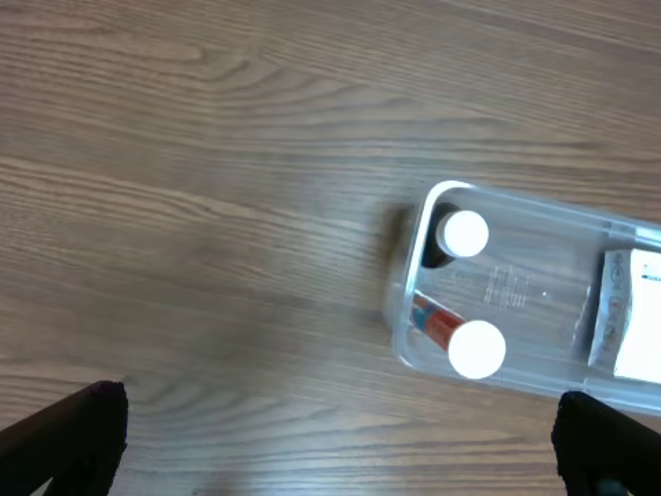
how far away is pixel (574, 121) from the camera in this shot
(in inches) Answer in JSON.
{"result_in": 16.2}

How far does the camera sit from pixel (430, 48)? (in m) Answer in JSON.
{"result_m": 0.398}

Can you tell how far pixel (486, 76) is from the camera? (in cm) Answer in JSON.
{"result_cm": 40.2}

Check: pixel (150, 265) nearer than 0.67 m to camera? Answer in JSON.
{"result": true}

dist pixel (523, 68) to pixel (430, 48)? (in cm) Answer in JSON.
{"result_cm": 9.0}

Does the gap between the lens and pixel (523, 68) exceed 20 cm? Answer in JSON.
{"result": true}

